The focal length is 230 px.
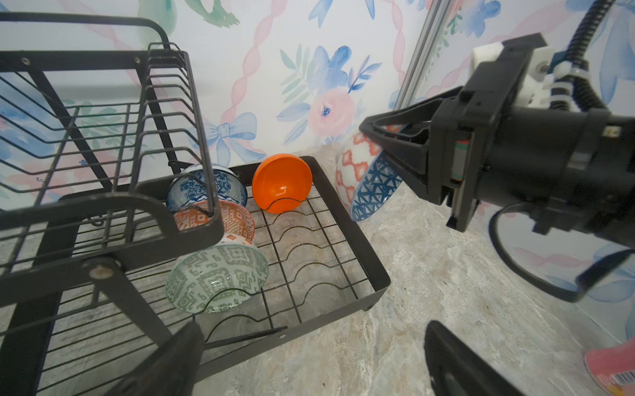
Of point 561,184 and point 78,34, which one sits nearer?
point 561,184

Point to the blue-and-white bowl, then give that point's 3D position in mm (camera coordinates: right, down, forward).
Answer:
[227,186], at (-143, -17, 362)

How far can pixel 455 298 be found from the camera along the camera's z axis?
15.24 inches

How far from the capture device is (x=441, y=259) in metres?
0.43

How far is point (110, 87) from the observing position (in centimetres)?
35.5

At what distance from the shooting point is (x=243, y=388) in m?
0.27

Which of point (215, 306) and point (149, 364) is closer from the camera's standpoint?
point (149, 364)

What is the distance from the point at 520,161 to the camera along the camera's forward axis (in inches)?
4.96

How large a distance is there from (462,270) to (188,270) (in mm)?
458

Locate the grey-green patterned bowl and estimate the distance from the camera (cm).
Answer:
[218, 278], 32.5 cm

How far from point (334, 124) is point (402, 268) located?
0.39 meters

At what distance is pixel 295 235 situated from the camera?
0.41 m

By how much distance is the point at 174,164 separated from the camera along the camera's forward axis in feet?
1.17

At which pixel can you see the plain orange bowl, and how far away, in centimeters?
(281, 183), 43.3 centimeters

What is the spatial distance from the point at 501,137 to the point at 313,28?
438mm

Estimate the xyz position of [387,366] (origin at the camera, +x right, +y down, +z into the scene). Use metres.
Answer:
(0.094, 0.213, 0.306)

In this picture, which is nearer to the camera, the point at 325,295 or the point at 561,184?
the point at 561,184

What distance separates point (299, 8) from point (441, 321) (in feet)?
1.82

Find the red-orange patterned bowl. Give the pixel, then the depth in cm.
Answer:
(235, 219), 31.5 cm

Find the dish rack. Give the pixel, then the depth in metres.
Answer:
(378, 272), 0.331 metres

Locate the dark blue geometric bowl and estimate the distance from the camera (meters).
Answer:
(370,180), 0.206 meters

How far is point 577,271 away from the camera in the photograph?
1.491ft

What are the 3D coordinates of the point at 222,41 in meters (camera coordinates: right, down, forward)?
(-0.162, -0.250, 0.392)
